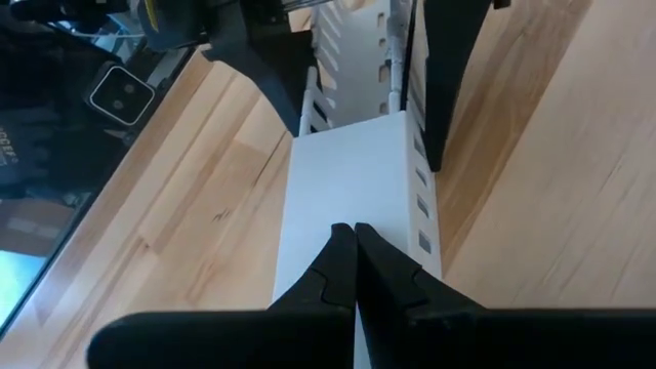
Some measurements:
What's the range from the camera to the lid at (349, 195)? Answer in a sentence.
The distance from the camera to the lid at (349, 195) comes out to 11.5 cm.
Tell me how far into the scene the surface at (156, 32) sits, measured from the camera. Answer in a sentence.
By my estimate, the surface at (156, 32) is 14.7 cm from the camera.
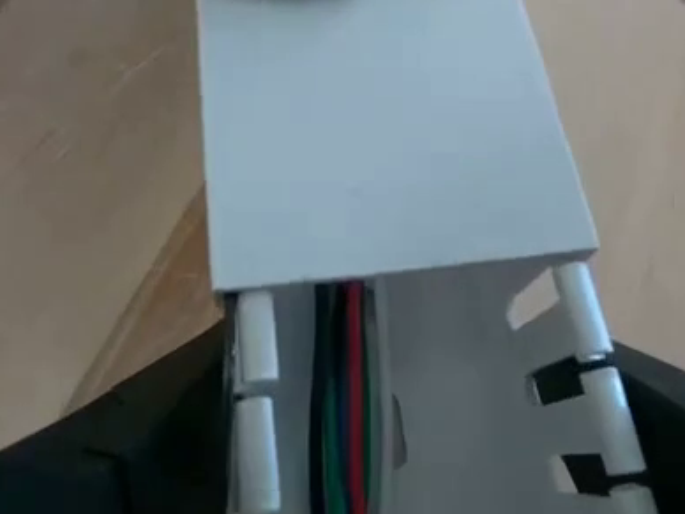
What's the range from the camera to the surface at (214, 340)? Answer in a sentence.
The distance from the camera to the surface at (214, 340) comes out to 9.3 cm.
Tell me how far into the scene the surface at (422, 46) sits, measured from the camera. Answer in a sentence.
By my estimate, the surface at (422, 46) is 9.0 cm from the camera.
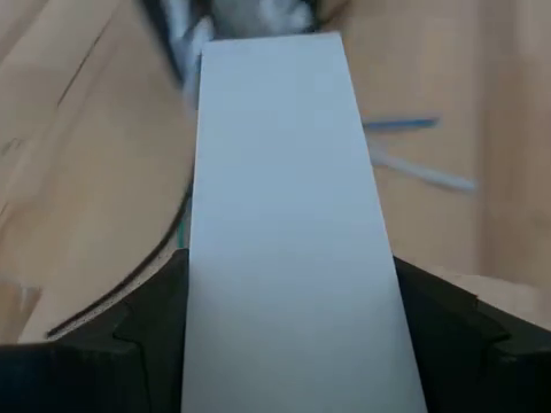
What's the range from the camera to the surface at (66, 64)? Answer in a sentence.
The distance from the camera to the surface at (66, 64) comes out to 19.5 cm.
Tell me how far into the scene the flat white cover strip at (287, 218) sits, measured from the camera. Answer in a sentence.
By my estimate, the flat white cover strip at (287, 218) is 9.6 cm from the camera.
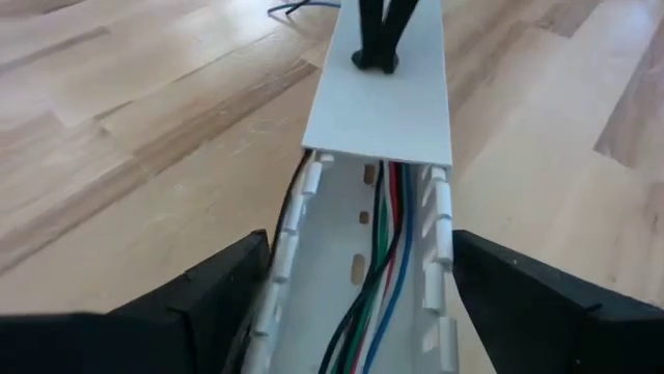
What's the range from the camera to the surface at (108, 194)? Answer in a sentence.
The distance from the camera to the surface at (108, 194) comes out to 16.2 cm.
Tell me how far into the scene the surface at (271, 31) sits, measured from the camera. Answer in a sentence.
By my estimate, the surface at (271, 31) is 26.0 cm from the camera.
